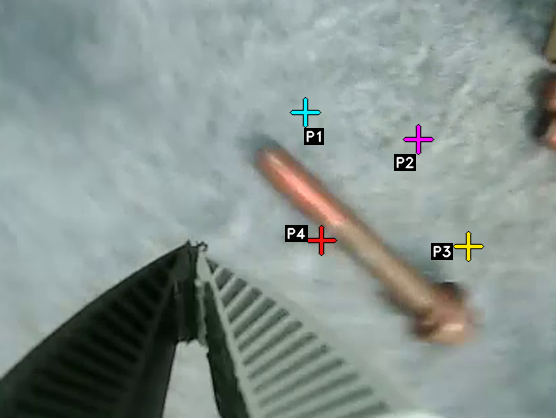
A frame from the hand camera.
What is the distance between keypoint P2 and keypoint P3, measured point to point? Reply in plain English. 3.6 cm
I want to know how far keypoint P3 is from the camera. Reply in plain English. Its depth is about 18.2 cm.
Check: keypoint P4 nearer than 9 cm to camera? No
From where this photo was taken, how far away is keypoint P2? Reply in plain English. Depth: 17.1 cm.
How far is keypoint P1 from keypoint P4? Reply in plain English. Just about 3.8 cm.
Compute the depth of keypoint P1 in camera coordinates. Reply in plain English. Keypoint P1 sits about 16.6 cm away.
